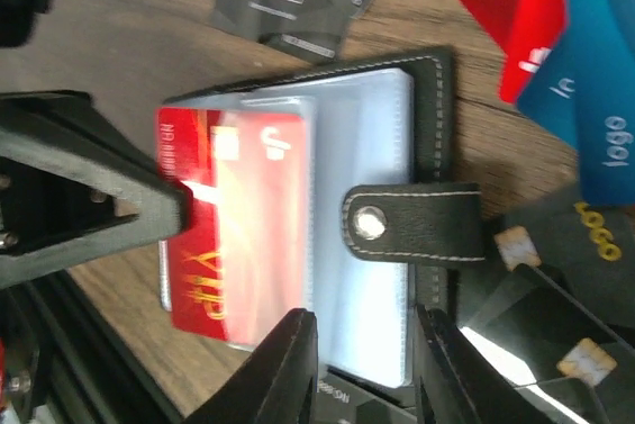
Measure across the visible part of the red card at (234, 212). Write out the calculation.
Physical size ≈ 8.1 cm
Edge pixels: (234, 111), (234, 344)
Size in pixels = 344 - 111 = 233 px
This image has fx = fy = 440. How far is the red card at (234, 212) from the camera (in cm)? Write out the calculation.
Distance = focal length × physical size / size in pixels = 440 × 8.1 / 233 = 15.3 cm
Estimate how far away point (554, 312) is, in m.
0.111
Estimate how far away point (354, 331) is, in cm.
13.9
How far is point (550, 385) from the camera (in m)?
0.111
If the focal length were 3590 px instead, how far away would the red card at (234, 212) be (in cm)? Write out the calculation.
Distance = focal length × physical size / size in pixels = 3590 × 8.1 / 233 = 124.8 cm
